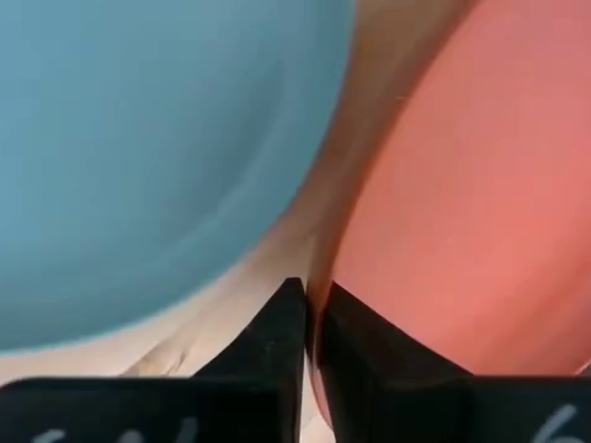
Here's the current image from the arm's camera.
The spot at pixel (216, 195) vs the light teal plate seen at (69, 148): is the first one nearer the camera? Answer yes or no.
No

What distance is the spot at pixel (312, 341) from the camera at?
9.7 centimeters

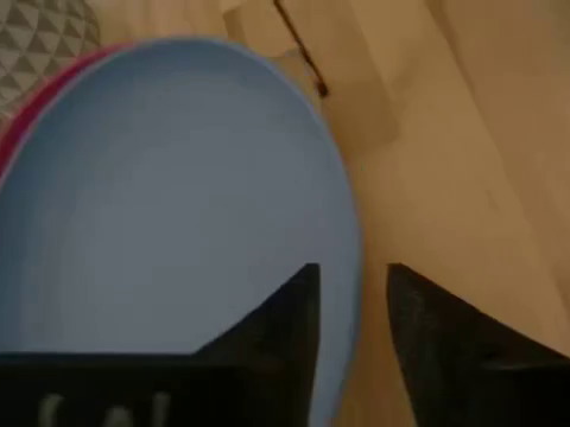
The spot at pixel (405, 157) vs the spot at pixel (525, 222): is the first one nearer the camera? Answer yes or no.
No

What distance is the spot at pixel (390, 192) from the camera at?
22.5 centimeters

